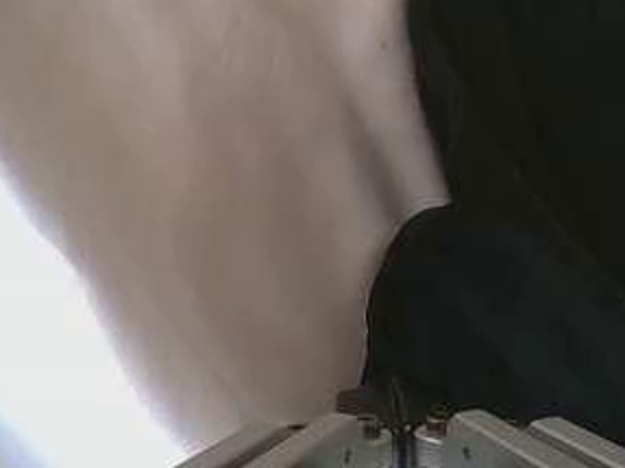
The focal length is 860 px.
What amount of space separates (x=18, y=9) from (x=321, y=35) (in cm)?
9.1

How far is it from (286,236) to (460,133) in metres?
0.08

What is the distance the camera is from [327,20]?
0.830 ft

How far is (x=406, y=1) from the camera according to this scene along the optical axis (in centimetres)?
28.1

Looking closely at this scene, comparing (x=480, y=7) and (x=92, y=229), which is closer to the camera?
(x=92, y=229)

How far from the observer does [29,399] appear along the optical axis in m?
0.16

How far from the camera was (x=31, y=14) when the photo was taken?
0.627ft

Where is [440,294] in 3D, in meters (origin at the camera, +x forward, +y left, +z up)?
(0.234, -0.035, -0.017)

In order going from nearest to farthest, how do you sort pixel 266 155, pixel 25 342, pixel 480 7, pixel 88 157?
pixel 25 342
pixel 88 157
pixel 266 155
pixel 480 7

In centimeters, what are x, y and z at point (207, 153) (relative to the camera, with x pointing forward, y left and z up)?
(20.9, 2.5, 2.0)

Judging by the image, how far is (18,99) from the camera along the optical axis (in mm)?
172

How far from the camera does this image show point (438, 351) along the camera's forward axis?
0.23 m

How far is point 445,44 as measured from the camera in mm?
277

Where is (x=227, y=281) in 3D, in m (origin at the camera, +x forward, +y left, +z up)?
(0.197, 0.019, -0.011)

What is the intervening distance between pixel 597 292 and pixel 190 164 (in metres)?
0.12

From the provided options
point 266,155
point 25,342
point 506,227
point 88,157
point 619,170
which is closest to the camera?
point 25,342

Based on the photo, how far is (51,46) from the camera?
0.19 meters

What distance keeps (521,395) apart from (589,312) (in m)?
0.03

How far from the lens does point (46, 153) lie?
17.0 cm

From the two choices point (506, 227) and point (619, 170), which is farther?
point (619, 170)

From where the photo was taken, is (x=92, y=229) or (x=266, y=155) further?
(x=266, y=155)

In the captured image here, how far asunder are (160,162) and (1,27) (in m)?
0.04

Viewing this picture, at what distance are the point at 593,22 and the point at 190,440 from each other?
0.28 m
